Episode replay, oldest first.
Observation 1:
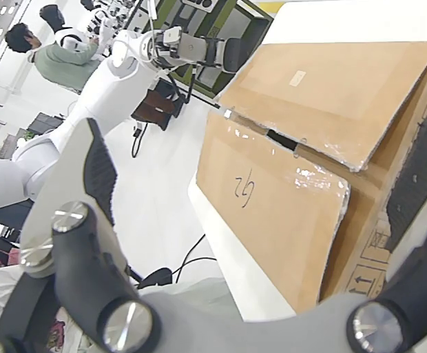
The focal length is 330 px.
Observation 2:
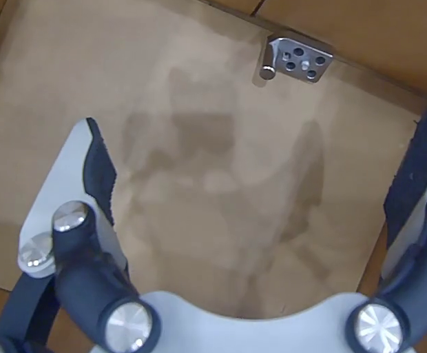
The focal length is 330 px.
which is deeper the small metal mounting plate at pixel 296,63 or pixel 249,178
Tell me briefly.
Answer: I'd go with pixel 249,178.
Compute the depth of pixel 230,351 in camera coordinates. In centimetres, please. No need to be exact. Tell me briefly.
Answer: I'd estimate 7 cm.
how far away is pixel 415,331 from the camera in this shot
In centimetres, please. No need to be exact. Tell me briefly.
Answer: Approximately 6 cm.
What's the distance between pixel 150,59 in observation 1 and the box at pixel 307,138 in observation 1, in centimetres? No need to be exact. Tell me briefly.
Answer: Just about 41 cm.
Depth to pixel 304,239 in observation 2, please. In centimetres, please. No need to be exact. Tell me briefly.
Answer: 24 cm or so.
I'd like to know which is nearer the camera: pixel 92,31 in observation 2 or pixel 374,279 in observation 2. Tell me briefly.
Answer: I'd say pixel 92,31 in observation 2.
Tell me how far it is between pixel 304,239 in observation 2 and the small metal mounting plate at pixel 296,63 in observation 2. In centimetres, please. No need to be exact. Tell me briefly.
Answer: Around 12 cm, point to point.
